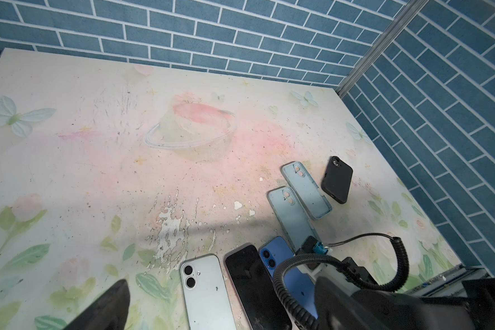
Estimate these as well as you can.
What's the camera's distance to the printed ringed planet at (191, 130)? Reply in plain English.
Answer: 49.3 centimeters from the camera.
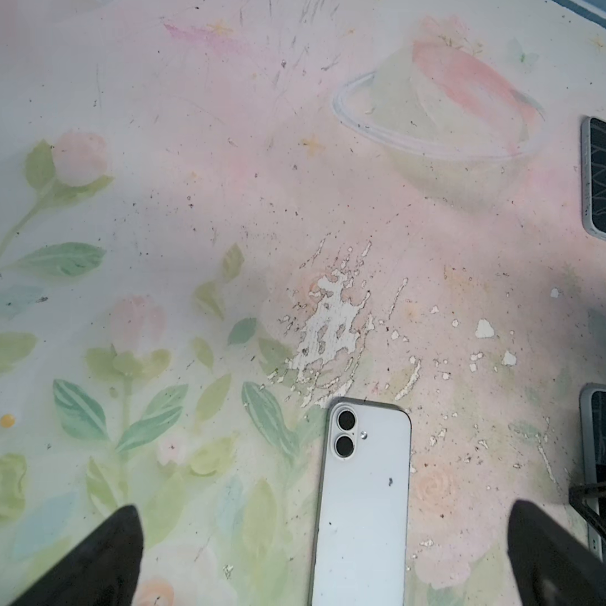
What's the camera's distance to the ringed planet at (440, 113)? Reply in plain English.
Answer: 40.6 centimeters from the camera.
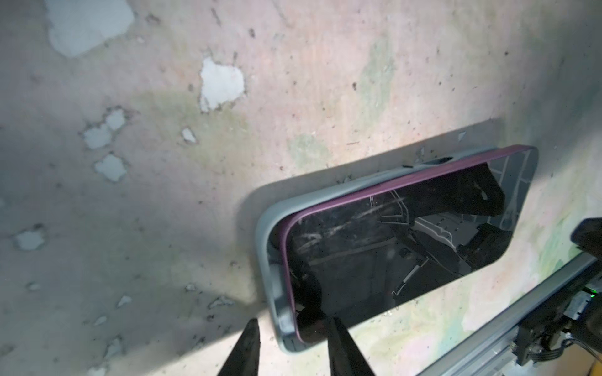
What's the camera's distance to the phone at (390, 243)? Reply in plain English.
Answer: 10.0 centimeters from the camera.
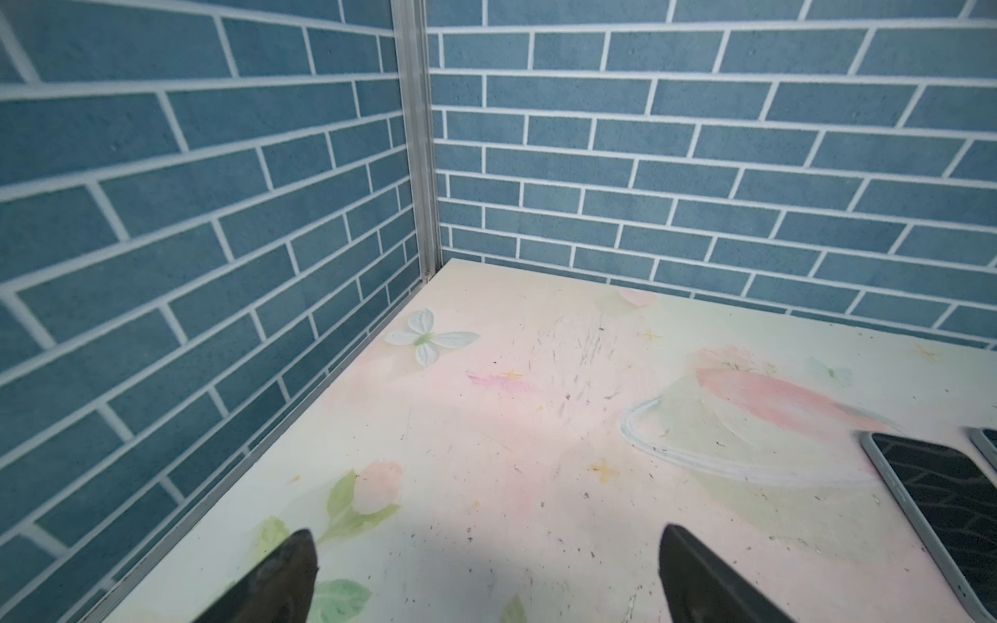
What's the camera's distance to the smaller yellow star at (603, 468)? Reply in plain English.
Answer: 30.5 centimeters from the camera.
